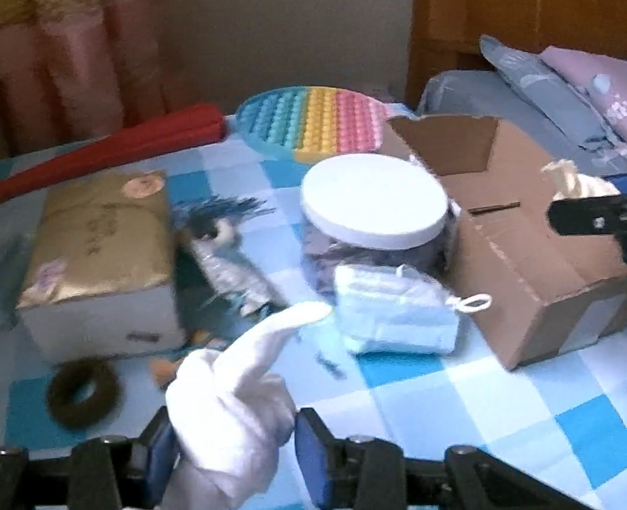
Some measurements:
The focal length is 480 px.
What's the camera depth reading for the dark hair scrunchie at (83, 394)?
around 248 mm

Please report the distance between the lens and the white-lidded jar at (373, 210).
around 287 mm

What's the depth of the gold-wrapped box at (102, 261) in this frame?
around 252 mm

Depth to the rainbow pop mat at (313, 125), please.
around 514 mm

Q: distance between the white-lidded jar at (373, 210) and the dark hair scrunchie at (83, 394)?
around 208 mm

